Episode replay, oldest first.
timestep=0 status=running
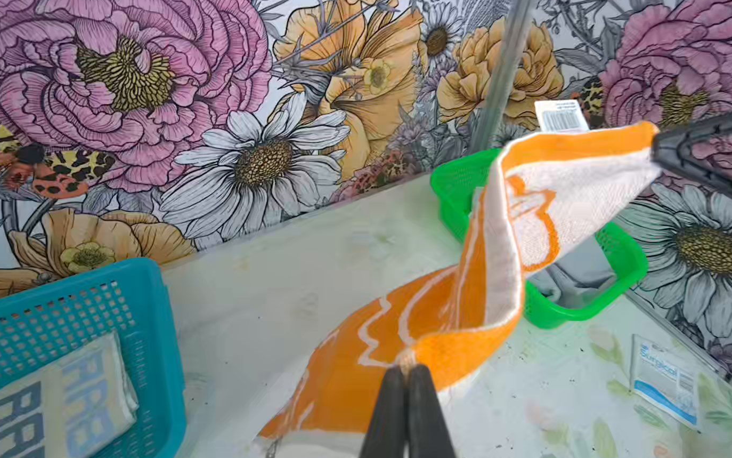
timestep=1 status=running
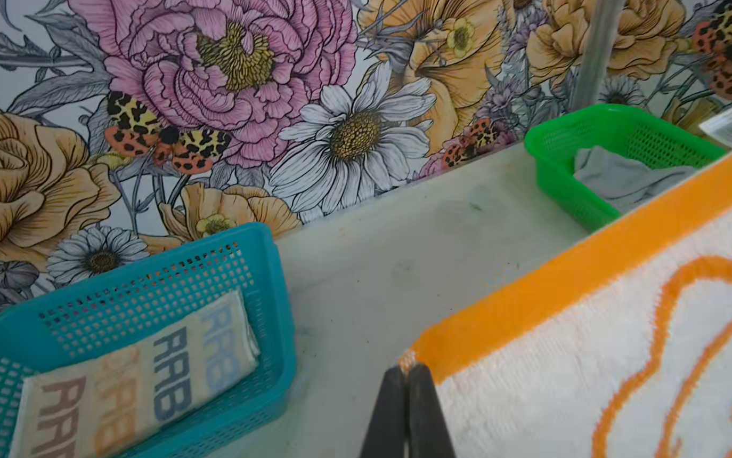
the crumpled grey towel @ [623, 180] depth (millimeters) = 602
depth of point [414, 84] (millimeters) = 634
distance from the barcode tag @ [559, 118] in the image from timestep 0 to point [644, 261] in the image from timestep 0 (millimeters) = 525
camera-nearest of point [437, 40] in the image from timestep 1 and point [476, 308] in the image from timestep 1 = point [476, 308] in the image from timestep 1
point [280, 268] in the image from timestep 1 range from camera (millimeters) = 502
